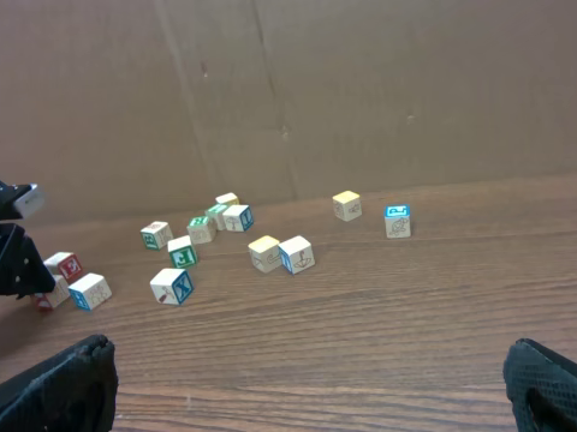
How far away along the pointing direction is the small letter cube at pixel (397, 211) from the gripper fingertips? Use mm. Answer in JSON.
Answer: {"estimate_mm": 369}
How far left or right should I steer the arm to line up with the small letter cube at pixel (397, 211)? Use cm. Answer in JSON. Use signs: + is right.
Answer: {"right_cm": 9.3}
